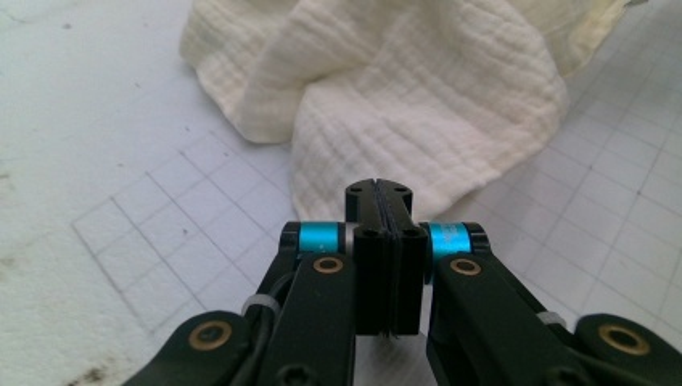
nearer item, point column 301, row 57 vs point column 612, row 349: point column 612, row 349
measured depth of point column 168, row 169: 18 centimetres
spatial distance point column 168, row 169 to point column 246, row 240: 6 centimetres
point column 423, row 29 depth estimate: 17 centimetres
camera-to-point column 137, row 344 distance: 13 centimetres
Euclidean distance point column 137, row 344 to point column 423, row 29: 19 centimetres
